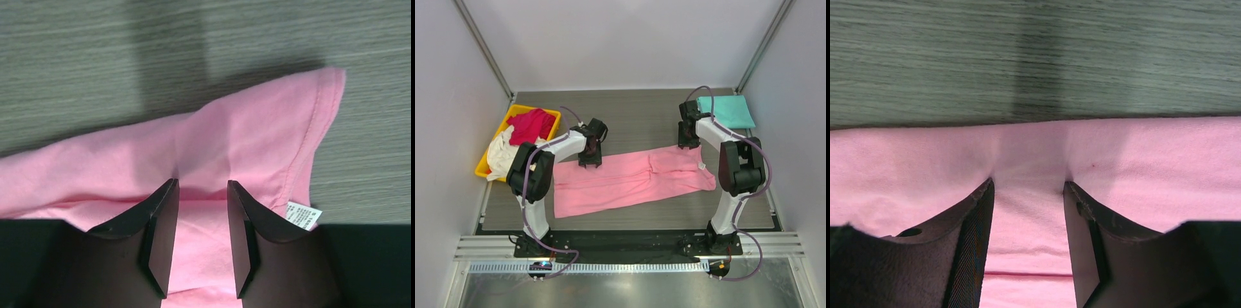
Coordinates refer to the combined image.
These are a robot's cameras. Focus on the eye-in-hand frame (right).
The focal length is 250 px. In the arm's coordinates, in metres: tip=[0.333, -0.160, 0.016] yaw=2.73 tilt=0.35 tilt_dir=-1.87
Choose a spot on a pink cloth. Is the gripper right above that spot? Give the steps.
Pink cloth: pixel (1151, 166)
Going straight down, the gripper lands at: (1030, 183)
Offset right in the image ≈ 0.069 m
Offset up in the image ≈ 0.015 m
Image right, in the arm's axes = (cos(yaw), sin(yaw)) = (cos(2.73), sin(2.73)) = (-0.916, 0.400)
Image up, in the arm's axes = (-sin(yaw), cos(yaw)) = (-0.400, -0.916)
Move = offset right · image right + offset up · image up = 0.069 · (-0.916, 0.400) + 0.015 · (-0.400, -0.916) = (-0.069, 0.014) m
New position = tip + move = (0.333, -0.160) + (-0.069, 0.014) = (0.264, -0.146) m
Length of the move = √((-0.069)² + 0.014²) = 0.070 m
Lined up (within 0.02 m)? 0.070 ≥ 0.02, so no
